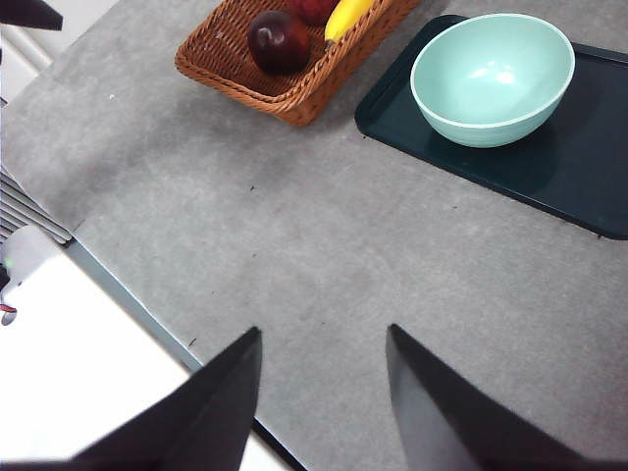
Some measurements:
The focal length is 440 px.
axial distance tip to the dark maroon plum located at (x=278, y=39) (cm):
39.2
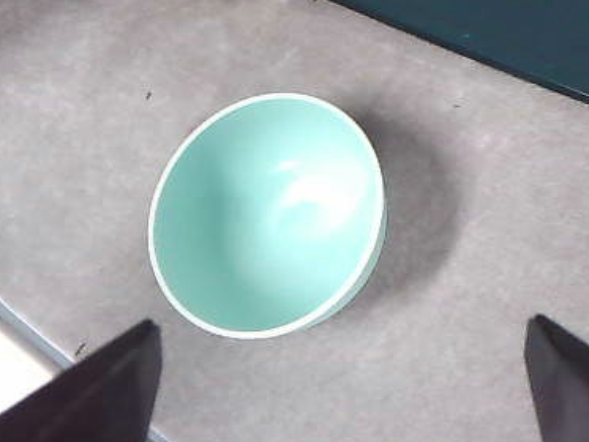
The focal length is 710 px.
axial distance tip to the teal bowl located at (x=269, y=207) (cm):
25.2
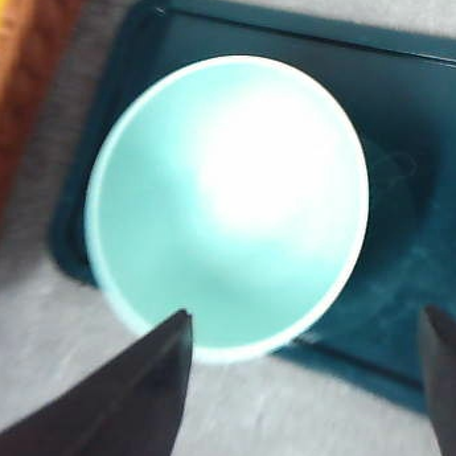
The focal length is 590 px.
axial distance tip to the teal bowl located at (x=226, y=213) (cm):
16.7
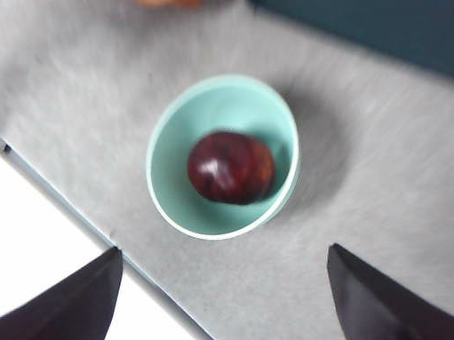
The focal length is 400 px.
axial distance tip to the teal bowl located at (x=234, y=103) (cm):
21.2
